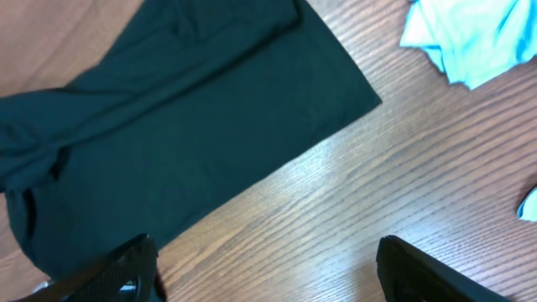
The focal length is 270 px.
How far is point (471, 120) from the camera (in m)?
0.272
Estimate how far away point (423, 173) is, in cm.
29.1
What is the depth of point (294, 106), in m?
0.321
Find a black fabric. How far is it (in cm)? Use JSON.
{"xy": [226, 82], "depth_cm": 34.1}
